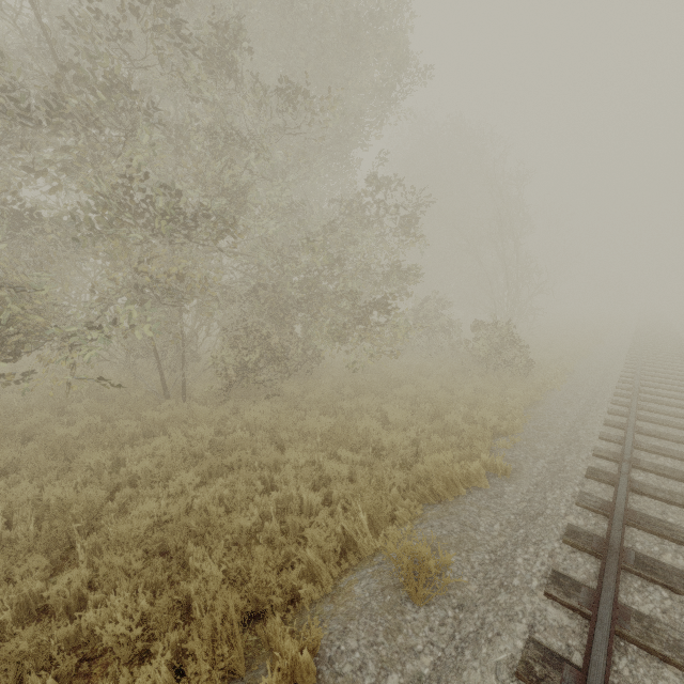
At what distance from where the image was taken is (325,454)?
6938 mm

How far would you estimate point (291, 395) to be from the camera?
10.1 m

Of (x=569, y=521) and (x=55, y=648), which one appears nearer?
(x=55, y=648)

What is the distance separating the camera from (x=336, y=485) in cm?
620

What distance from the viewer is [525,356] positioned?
12.8 m

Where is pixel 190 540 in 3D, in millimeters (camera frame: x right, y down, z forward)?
(-2081, 2729, 4707)

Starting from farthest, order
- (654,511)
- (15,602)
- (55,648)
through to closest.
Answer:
1. (654,511)
2. (15,602)
3. (55,648)

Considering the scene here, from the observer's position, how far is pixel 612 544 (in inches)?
153

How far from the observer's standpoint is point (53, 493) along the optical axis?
5051 millimetres

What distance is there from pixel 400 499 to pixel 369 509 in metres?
0.70

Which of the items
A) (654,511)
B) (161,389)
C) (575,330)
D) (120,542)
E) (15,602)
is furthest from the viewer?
(575,330)

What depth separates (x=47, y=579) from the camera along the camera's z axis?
13.4ft

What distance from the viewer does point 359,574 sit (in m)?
4.12

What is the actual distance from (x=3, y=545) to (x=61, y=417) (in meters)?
4.37

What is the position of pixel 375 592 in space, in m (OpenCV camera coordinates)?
(0.36, 2.68, 3.66)

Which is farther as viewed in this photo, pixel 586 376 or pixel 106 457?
pixel 586 376

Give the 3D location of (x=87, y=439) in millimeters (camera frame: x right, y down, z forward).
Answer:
(-5438, 2086, 7297)

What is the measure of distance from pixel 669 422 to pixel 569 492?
5.02m

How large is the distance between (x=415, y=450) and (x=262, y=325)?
628 cm

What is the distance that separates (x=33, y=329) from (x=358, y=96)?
1160cm

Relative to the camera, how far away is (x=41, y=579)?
4.03 meters

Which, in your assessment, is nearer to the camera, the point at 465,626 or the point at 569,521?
the point at 465,626

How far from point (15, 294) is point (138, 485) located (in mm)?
4295
